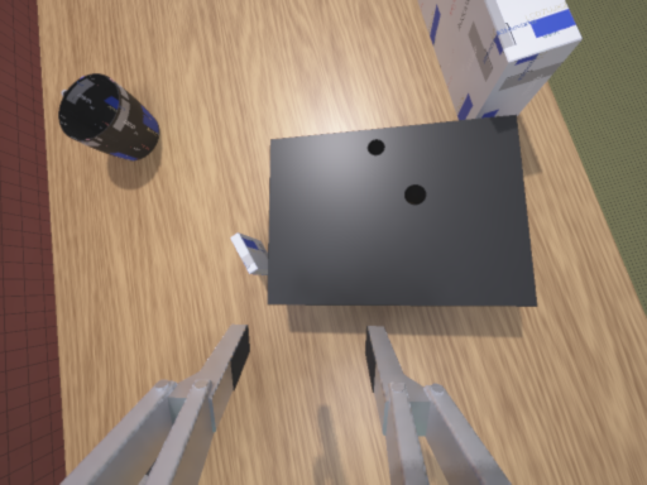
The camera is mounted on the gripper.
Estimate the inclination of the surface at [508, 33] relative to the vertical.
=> 90 degrees.
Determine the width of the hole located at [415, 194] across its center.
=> 2 cm.
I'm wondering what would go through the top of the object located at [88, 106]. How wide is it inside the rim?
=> 8 cm.
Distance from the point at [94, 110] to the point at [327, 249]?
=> 35 cm.
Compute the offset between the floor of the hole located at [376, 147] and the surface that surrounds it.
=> 3 cm.
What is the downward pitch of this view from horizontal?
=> 77 degrees.
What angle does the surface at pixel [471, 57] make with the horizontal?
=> 90 degrees.
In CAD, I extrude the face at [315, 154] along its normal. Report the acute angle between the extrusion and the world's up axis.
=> 0 degrees.
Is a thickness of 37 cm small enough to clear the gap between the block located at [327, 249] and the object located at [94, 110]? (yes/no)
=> No.
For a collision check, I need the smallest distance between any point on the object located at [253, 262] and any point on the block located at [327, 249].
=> 1 cm.
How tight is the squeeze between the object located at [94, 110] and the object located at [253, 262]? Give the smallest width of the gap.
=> 19 cm.
